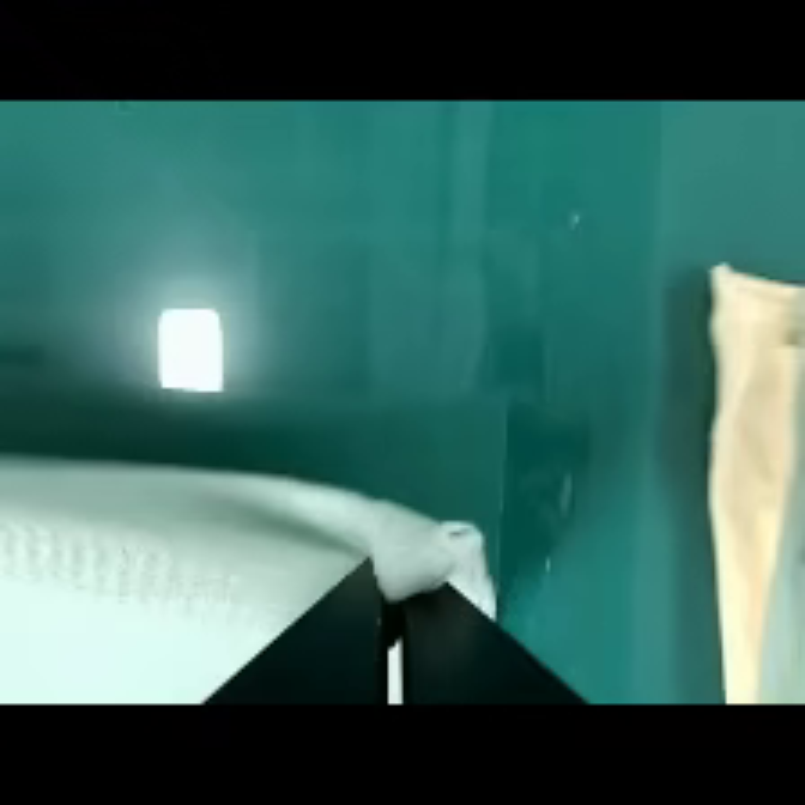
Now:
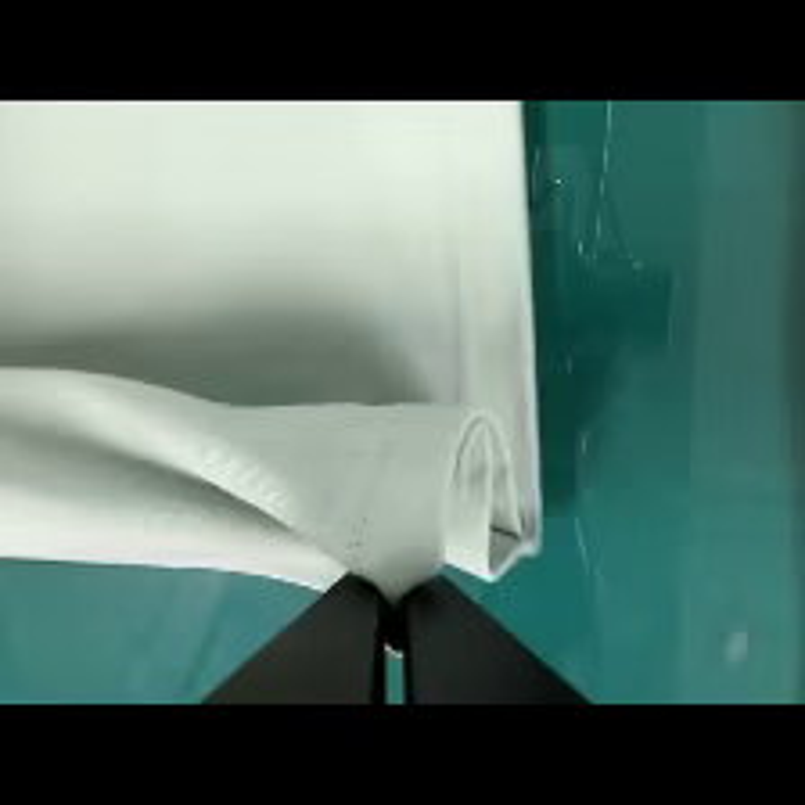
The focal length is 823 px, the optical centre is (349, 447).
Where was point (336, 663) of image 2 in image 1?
on the gripper
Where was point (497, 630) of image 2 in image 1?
on the gripper
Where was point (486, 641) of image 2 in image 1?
on the gripper
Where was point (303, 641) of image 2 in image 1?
on the gripper
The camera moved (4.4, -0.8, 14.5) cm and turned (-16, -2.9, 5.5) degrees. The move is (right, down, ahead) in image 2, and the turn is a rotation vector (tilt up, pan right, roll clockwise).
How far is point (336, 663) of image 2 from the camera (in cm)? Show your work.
In image 1: it moves with the camera, so can't triangulate
Estimated depth ≈ 11.6 cm
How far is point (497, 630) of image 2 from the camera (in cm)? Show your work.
In image 1: it moves with the camera, so can't triangulate
Estimated depth ≈ 12.6 cm
